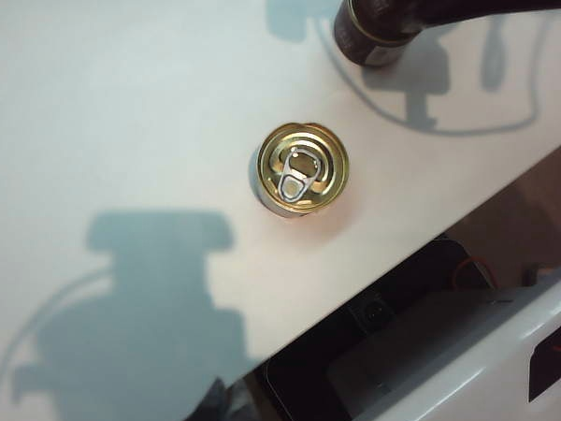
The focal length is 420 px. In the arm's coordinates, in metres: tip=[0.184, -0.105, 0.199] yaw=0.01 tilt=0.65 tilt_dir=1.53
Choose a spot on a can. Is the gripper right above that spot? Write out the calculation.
Can: pixel (302, 166)
Going straight down, the gripper lands at: (244, 324)
Gap right in the picture ≈ 0.033 m
Gap up in the picture ≈ 0.095 m
Picture right, in the arm's axes = (cos(yaw), sin(yaw)) = (cos(0.01), sin(0.01)) = (1.000, 0.010)
Picture up, in the arm's axes = (-sin(yaw), cos(yaw)) = (-0.010, 1.000)
Move = gap right × picture right + gap up × picture up = 0.033 × (1.000, 0.010) + 0.095 × (-0.010, 1.000) = (0.032, 0.095) m
Target = tip + move = (0.184, -0.105) + (0.032, 0.095) = (0.216, -0.010) m
Length of the move = √(0.032² + 0.095²) = 0.100 m
Lined up (within 0.02 m)? 0.100 ≥ 0.02, so no
